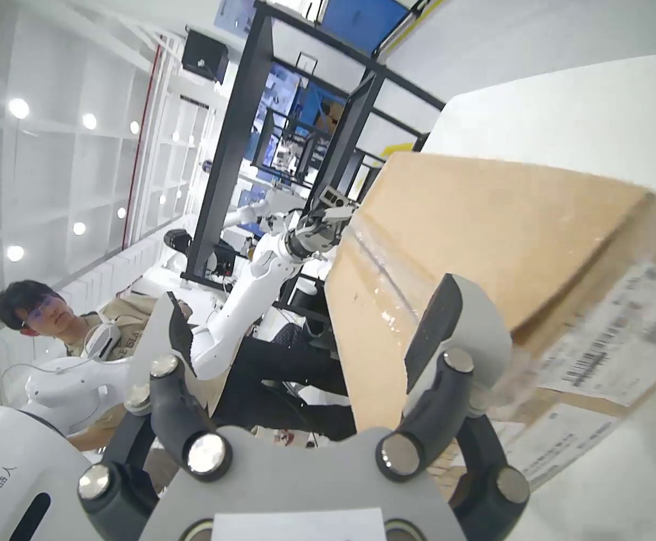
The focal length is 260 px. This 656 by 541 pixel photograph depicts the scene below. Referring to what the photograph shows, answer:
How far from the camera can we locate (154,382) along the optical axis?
0.072 metres

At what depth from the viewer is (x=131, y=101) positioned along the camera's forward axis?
15.017ft

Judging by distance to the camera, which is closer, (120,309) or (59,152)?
(120,309)

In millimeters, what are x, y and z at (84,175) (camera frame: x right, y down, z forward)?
(-4394, -1680, 4253)

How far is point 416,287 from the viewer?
211mm

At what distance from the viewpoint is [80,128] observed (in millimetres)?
3856

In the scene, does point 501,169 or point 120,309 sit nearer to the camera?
point 501,169

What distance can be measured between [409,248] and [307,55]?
344.2 cm

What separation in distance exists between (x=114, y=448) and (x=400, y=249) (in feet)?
0.790

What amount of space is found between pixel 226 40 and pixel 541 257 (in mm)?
3943

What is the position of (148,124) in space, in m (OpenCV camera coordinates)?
(-3.624, -2.891, 4.864)

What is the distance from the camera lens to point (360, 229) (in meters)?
0.374

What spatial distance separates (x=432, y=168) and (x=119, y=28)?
6.149 metres

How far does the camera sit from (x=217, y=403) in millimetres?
837

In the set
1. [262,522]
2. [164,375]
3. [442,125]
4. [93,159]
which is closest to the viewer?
[262,522]

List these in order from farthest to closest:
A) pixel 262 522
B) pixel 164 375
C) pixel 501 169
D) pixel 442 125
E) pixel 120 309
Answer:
pixel 120 309 > pixel 442 125 > pixel 501 169 > pixel 164 375 > pixel 262 522

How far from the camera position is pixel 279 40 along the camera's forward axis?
272.6 centimetres

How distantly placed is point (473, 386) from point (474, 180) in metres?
0.162

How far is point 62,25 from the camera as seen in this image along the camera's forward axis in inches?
111.99

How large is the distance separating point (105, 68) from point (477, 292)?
6.315m

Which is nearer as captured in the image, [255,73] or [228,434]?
[228,434]

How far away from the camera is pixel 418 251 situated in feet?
0.744

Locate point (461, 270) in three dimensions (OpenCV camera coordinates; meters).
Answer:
(0.084, 0.003, 0.166)
